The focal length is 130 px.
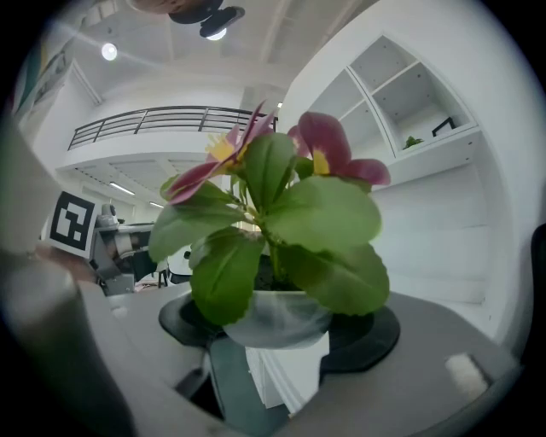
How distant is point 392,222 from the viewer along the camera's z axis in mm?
486

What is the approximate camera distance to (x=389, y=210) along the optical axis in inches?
19.93

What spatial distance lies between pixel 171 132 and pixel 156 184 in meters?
2.510

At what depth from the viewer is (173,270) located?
90.6 centimetres

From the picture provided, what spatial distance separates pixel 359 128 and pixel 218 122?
2669mm

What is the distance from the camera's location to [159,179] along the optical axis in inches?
114.98

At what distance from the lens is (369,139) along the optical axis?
566 mm

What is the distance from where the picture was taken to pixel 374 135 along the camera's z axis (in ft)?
1.757

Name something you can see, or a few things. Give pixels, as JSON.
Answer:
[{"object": "small pale pot", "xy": [278, 318]}]

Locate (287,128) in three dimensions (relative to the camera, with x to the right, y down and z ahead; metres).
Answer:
(0.199, -1.449, 1.871)

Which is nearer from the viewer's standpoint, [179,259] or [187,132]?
[179,259]

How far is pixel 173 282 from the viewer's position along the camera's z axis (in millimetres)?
891

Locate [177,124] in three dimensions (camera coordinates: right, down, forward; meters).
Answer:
(-1.943, -1.842, 1.867)

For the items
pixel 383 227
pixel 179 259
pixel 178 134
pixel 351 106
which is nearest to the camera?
pixel 383 227

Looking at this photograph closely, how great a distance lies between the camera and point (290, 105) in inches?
68.34

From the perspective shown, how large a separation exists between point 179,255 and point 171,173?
2.865 m

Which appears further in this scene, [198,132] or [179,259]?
[198,132]

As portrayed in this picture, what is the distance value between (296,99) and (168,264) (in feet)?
8.444
